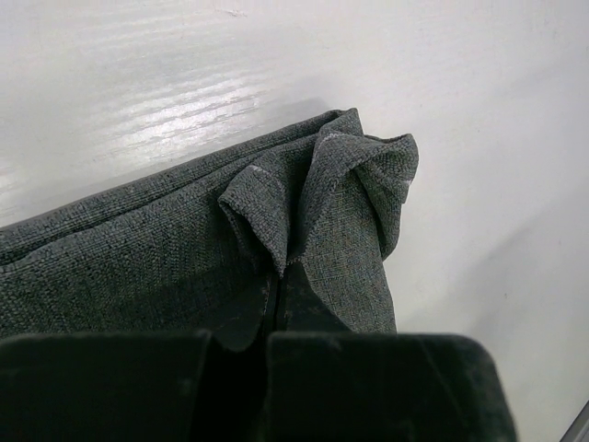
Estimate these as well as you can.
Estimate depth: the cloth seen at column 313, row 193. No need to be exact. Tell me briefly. Somewhere near 0.13 m.
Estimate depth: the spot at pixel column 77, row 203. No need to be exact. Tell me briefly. Somewhere near 0.11 m.
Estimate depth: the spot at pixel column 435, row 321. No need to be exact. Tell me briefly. Somewhere near 0.23 m.
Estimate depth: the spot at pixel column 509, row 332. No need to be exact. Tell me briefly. Somewhere near 0.29 m.
